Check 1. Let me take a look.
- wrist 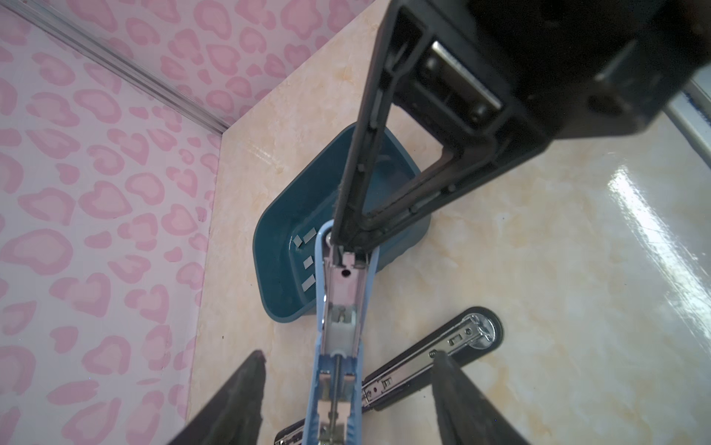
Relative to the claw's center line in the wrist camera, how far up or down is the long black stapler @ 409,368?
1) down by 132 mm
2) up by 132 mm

1) down by 132 mm

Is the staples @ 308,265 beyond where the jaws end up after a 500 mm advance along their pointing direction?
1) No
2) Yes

1) No

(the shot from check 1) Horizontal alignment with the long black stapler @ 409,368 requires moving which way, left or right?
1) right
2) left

1) right

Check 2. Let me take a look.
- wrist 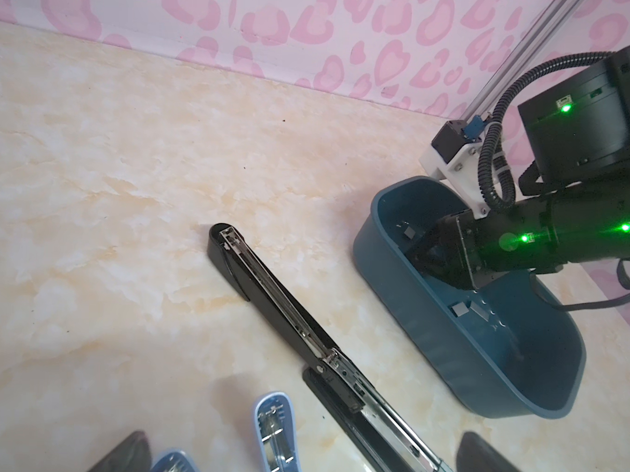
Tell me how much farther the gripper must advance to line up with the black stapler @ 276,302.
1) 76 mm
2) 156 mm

2) 156 mm

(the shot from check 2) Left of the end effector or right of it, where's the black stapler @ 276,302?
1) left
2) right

1) left

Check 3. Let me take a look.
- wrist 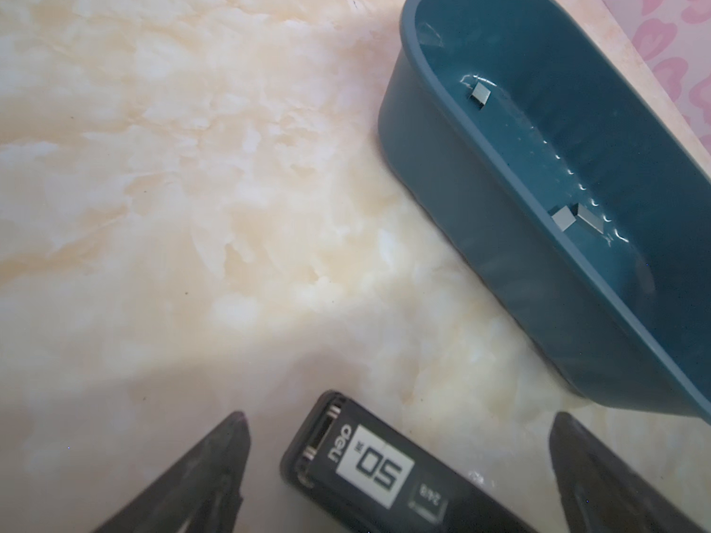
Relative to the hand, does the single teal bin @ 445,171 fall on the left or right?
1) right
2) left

1) right

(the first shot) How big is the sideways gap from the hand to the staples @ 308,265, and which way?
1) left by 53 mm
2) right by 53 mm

1) left by 53 mm

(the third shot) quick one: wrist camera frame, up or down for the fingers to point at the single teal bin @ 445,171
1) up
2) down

1) up

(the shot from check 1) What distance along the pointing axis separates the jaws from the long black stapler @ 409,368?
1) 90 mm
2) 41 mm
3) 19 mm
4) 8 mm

1) 90 mm

